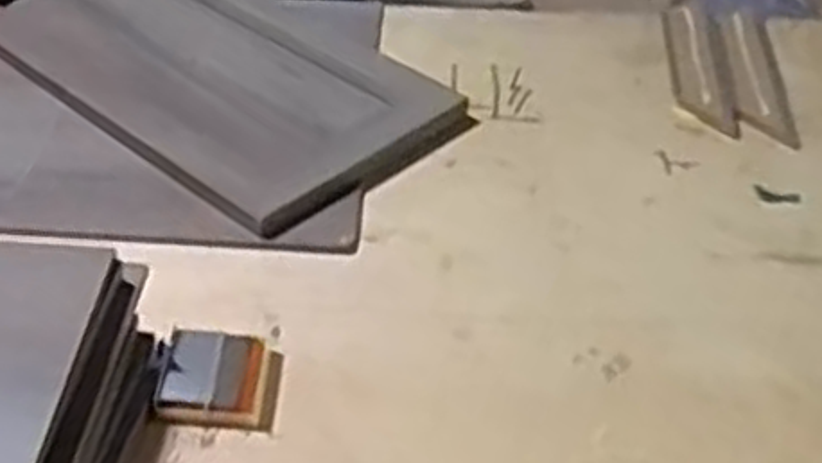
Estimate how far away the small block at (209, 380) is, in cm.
78.0
